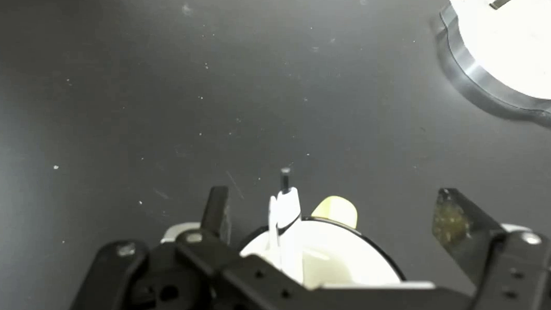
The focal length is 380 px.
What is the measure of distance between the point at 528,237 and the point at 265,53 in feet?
0.922

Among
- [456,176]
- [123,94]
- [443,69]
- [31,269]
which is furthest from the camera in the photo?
[443,69]

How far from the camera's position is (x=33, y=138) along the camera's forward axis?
0.824 feet

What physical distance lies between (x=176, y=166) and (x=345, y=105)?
166mm

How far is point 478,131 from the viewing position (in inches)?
15.22

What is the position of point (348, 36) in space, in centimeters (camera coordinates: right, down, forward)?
(7.6, -12.5, 40.5)

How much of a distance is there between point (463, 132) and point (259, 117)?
0.207 meters

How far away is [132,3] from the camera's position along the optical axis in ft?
1.121

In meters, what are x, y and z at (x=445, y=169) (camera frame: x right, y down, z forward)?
(0.152, 0.013, 0.347)

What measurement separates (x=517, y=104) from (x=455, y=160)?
0.131 metres

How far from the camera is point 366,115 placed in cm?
35.3

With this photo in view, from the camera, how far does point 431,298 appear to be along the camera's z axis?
3.67 inches

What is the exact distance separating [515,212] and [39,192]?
378 mm

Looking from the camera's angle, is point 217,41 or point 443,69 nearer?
point 217,41

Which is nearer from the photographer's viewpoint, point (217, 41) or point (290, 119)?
point (290, 119)

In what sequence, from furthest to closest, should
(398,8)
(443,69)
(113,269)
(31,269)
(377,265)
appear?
(398,8)
(443,69)
(31,269)
(377,265)
(113,269)

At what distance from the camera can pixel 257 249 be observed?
0.546 ft

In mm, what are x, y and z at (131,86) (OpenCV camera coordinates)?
(-113, -54, 295)

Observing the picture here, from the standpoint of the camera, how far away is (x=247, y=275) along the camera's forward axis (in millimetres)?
90

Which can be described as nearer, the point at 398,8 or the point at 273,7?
the point at 273,7

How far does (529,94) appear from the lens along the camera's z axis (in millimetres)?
409

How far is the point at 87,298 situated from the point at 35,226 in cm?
17.0

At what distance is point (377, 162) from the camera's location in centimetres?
32.8
